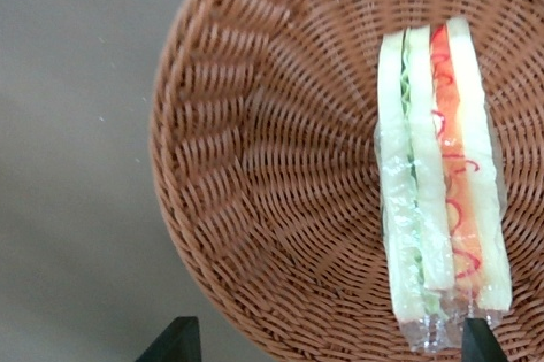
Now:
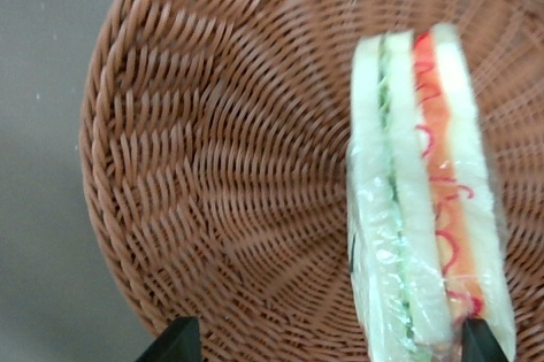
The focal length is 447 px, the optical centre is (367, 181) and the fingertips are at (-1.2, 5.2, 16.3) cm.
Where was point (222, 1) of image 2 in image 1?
[259, 17]
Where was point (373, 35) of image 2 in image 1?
[393, 32]
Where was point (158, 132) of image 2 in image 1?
[212, 137]
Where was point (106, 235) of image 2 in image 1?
[177, 229]
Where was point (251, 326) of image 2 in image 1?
[306, 302]
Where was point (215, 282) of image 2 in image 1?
[271, 265]
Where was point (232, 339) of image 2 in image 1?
[292, 314]
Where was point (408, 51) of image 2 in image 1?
[427, 44]
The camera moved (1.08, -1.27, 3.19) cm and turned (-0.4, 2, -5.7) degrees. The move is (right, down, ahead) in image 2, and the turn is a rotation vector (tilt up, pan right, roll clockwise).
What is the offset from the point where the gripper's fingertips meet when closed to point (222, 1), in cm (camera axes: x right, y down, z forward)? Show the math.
In image 1: (259, 17)
Lens distortion: small
Corrected for the turn = (259, 17) rotated by (0.4, -2, 5.7) degrees = (259, 1)
Parallax in x = 259 − 222 = 37 px
Pixels from centre = 259 − 367 = -108 px
Depth = (focal length × move right − pixels from centre × move ahead) / parallax = (447 × 1.08 − (-108) × 3.19) / 37 = (482.76 − (-344.52)) / 37 = 827.28 / 37 = 22.4 cm
Right of the camera = (x − centre x) × depth / focal length = (222 − 367) × 22.4 / 447 = -7.3 cm
Down from the camera = (y − centre y) × depth / focal length = (1 − 181) × 22.4 / 447 = -9.0 cm
Offset = (right, down, depth) − fingertips = (-7.3, -9.0, 22.4) − (-1.2, 5.2, 16.3) = (-6.1, -14.2, 6.1) cm
Is that point where the fingertips would close? no
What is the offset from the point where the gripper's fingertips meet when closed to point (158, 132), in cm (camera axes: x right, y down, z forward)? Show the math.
In image 1: (212, 137)
Lens distortion: small
Corrected for the turn = (212, 137) rotated by (0.4, -2, 5.7) degrees = (200, 117)
Parallax in x = 200 − 158 = 42 px
Pixels from centre = 200 − 367 = -167 px
Depth = (focal length × move right − pixels from centre × move ahead) / parallax = (447 × 1.08 − (-167) × 3.19) / 42 = (482.76 − (-532.73)) / 42 = 1015.49 / 42 = 24.2 cm
Right of the camera = (x − centre x) × depth / focal length = (158 − 367) × 24.2 / 447 = -11.3 cm
Down from the camera = (y − centre y) × depth / focal length = (132 − 181) × 24.2 / 447 = -2.7 cm
Offset = (right, down, depth) − fingertips = (-11.3, -2.7, 24.2) − (-1.2, 5.2, 16.3) = (-10.1, -7.9, 7.9) cm
Is that point where the fingertips would close? no
